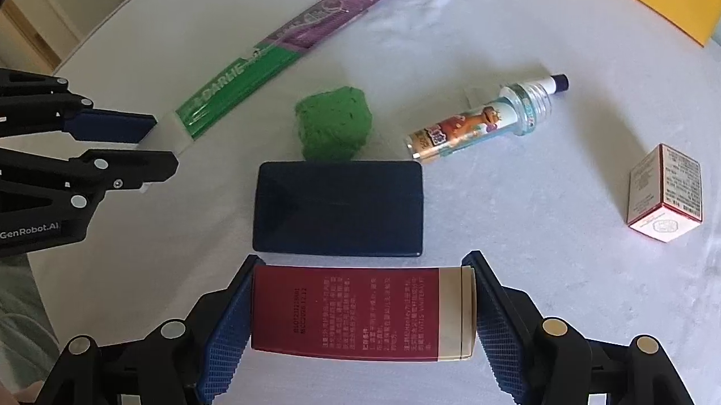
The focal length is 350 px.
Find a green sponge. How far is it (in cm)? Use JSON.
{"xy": [335, 121], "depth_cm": 20.8}
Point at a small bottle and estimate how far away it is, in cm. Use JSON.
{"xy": [521, 106], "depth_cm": 18.7}
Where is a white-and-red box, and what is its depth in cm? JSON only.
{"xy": [653, 208], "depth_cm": 14.9}
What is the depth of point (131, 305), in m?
0.18
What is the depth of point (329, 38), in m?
0.27
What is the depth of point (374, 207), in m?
0.17
